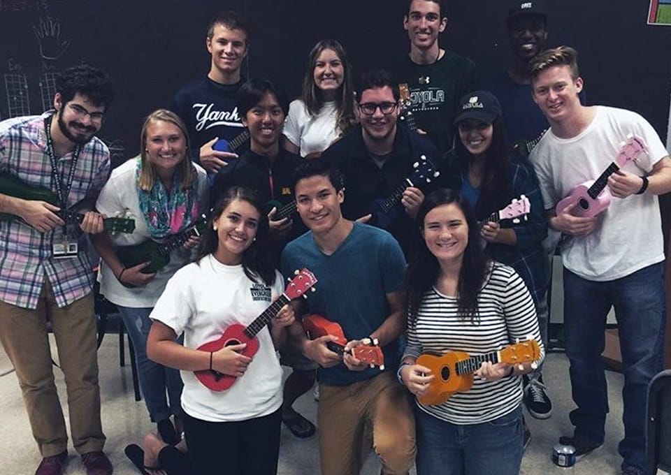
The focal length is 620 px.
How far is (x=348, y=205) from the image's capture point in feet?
8.30

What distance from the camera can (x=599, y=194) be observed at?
2299 millimetres

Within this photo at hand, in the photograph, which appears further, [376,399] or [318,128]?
[318,128]

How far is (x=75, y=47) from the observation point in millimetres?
3586

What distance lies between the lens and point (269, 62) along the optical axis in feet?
11.6

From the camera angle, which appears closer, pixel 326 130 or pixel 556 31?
pixel 326 130

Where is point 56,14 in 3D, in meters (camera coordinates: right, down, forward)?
(-1.61, -1.29, 3.55)

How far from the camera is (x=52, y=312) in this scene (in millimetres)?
2447

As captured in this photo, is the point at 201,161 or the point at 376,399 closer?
the point at 376,399

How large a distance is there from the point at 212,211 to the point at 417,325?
807 millimetres

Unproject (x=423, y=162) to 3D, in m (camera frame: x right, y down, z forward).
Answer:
(0.35, -0.30, 2.43)

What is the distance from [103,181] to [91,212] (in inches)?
5.5

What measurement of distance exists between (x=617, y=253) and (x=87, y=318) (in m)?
2.10

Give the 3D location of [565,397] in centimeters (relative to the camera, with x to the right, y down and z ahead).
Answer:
(118, 82, 315)

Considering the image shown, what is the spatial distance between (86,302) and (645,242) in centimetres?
220

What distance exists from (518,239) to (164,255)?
4.65 feet

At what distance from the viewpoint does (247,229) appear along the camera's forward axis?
207cm

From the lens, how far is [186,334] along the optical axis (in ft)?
6.83

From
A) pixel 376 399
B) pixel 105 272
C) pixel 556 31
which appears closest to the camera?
pixel 376 399

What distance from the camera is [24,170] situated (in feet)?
7.54

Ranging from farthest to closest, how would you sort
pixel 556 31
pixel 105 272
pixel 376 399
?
pixel 556 31 → pixel 105 272 → pixel 376 399

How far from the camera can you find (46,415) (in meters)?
2.51

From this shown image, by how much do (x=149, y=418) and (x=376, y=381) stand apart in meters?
1.38
